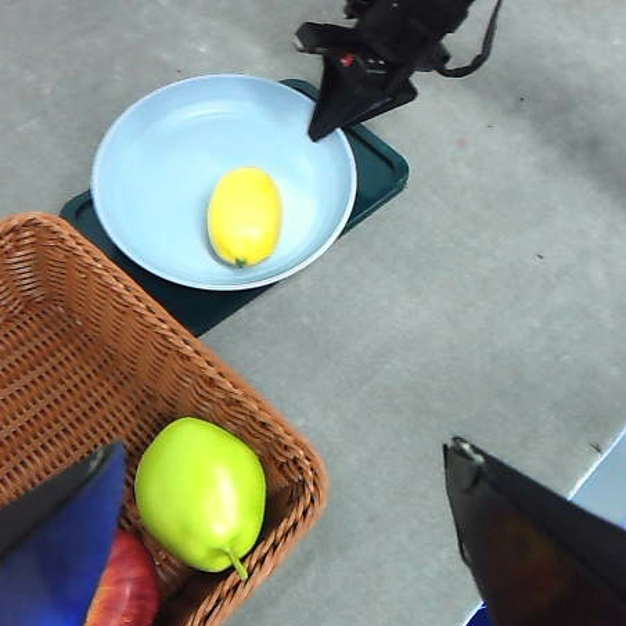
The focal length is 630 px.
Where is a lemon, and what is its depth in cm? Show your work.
Position in the image: (244, 213)
Edges: (244, 166), (244, 266)
Apparent size = 266 - 166 = 100 px
Real size: about 8.1 cm
Depth = focal length * real size / apparent size = 630 * 8.1 / 100 = 51.0 cm
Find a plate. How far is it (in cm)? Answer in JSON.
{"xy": [198, 128], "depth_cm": 55.6}
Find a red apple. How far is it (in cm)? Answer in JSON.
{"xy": [125, 605], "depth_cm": 32.5}
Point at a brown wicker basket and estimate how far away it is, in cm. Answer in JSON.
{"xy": [17, 356], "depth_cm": 44.5}
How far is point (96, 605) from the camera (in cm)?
32.0
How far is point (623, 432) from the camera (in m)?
0.45
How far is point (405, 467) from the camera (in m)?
0.43
